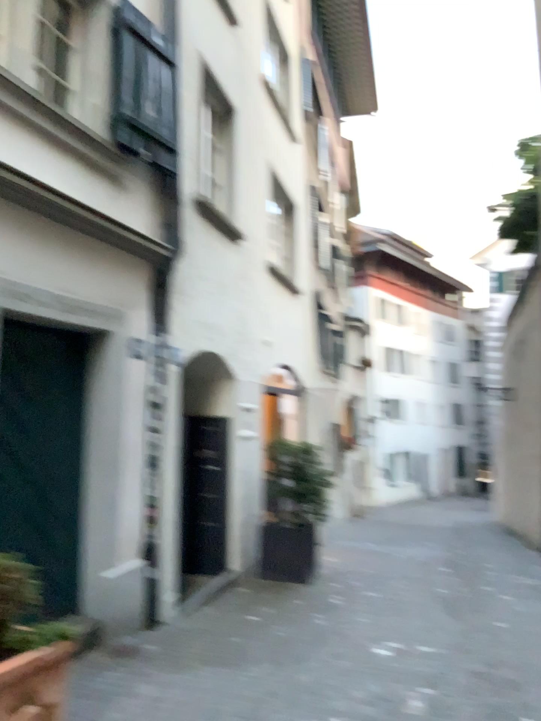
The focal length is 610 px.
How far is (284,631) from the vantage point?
4.51 meters

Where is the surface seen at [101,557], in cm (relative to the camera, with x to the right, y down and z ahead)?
(-119, 145, 428)

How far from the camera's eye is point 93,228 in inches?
157

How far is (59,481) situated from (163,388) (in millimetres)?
1124

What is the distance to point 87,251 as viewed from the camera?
13.2 feet

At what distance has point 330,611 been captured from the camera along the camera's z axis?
195 inches

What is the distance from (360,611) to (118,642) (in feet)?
6.39

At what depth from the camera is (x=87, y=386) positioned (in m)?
4.30

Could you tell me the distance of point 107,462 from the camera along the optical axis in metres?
4.30

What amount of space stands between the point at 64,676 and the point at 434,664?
2.45m

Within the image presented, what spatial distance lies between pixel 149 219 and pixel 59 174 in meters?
0.98

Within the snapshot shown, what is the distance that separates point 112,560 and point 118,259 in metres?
2.17

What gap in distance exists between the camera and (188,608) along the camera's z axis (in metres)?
4.91

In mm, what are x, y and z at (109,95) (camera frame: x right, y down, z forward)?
(-1151, -1855, 4367)

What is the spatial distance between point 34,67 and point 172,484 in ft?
10.1

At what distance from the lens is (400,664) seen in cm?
394

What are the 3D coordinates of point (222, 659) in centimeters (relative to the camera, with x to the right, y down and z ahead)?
(-31, 202, 398)

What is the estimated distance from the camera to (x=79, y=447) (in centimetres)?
423
